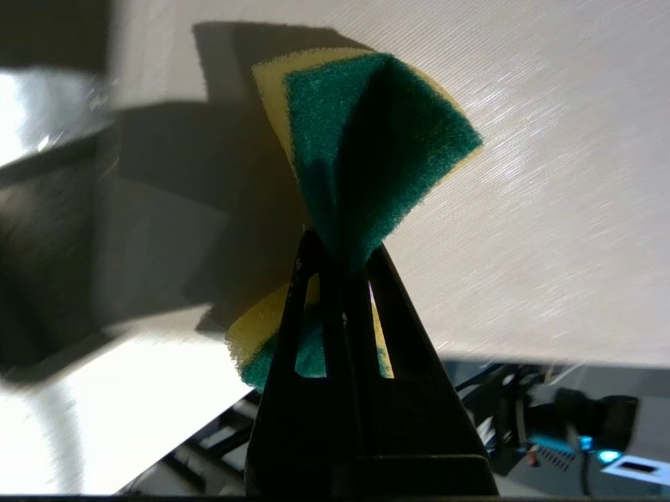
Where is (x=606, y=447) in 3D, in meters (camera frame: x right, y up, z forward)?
(0.321, -0.235, 0.556)

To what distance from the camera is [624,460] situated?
549 mm

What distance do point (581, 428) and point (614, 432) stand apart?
3.5cm

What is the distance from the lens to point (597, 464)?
58.4 cm

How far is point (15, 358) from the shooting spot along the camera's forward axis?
19.3 cm

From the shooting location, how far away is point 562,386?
0.626 m

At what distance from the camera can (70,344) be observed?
0.685 feet

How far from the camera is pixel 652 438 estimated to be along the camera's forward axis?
0.537 meters

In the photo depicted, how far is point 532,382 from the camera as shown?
0.624 meters

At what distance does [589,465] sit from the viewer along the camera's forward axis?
23.32 inches

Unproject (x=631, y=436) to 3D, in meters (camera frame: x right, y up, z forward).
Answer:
(0.344, -0.217, 0.548)

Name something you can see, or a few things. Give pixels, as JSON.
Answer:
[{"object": "board", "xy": [551, 210]}, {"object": "sponge", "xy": [369, 139]}]
